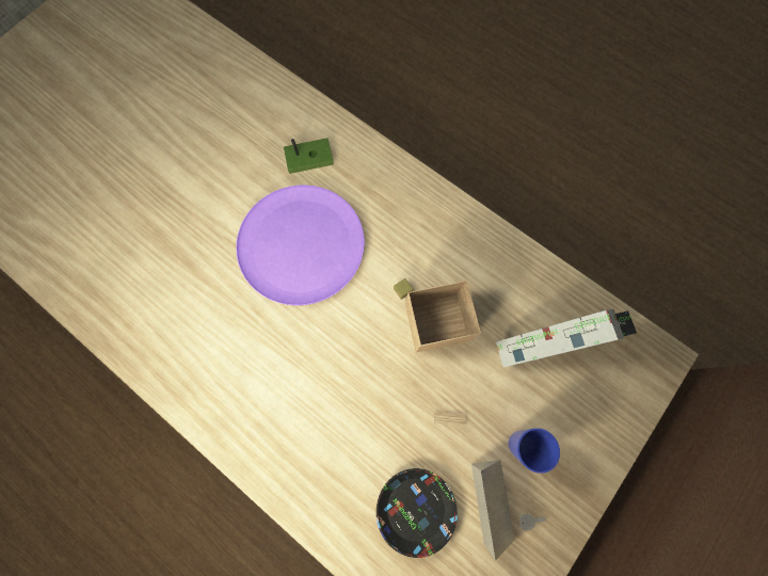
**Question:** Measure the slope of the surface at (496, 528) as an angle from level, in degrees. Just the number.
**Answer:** 54

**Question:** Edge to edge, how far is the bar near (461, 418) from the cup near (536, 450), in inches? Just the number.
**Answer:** 3.4

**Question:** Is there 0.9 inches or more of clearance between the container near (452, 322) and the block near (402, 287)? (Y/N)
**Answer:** N

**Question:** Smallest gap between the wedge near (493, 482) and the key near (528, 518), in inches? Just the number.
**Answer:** 0.6

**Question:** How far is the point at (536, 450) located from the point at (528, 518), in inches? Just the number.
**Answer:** 4.8

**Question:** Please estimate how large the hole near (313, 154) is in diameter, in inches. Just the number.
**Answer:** 0.8

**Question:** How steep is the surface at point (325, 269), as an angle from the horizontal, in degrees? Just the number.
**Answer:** 0

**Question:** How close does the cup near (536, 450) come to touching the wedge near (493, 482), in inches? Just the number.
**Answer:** 1.0

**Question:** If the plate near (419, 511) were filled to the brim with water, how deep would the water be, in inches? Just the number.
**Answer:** 0.7

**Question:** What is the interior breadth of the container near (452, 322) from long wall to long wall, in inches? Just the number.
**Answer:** 3.8

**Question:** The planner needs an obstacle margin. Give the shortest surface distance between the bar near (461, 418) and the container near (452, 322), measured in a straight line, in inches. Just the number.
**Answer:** 4.7

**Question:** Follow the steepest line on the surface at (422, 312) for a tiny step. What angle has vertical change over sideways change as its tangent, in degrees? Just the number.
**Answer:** 0

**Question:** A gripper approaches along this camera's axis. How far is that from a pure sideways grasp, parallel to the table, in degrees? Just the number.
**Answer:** 75

